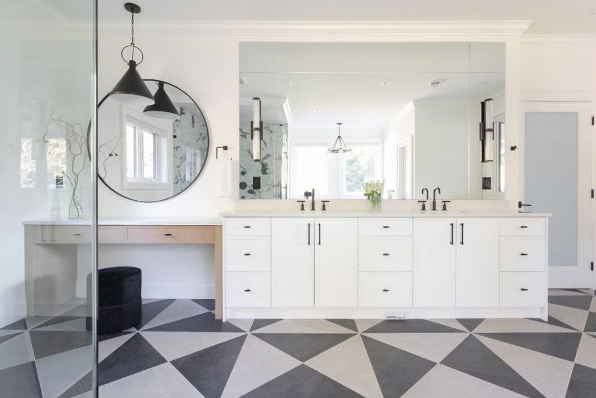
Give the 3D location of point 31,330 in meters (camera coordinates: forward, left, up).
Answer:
(2.01, 1.77, -0.87)

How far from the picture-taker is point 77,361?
6.13 ft

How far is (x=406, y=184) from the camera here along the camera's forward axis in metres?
3.00

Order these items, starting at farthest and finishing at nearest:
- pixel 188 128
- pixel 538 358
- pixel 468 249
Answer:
pixel 188 128
pixel 468 249
pixel 538 358

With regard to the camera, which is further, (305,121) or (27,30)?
(305,121)

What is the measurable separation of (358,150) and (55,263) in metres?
2.68

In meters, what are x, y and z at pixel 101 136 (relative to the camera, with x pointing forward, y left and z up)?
(2.97, 1.93, 0.61)

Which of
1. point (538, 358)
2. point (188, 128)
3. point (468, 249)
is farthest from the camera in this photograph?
point (188, 128)

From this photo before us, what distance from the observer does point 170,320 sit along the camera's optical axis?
8.56 feet

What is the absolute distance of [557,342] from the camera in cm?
221

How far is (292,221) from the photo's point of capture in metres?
2.57

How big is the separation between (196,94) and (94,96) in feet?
5.05

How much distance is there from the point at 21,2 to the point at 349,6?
7.98ft

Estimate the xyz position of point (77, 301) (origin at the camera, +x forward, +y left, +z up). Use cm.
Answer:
(213, 155, -72)

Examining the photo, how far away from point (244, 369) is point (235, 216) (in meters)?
1.14

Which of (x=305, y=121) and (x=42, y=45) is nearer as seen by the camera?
(x=42, y=45)

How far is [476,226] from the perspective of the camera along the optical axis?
2.56 m

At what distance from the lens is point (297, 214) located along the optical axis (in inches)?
101

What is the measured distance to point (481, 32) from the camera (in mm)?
2970

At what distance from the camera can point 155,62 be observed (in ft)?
9.99

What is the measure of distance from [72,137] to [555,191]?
463 cm

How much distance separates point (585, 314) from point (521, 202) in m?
1.15

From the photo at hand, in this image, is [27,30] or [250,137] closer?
[27,30]
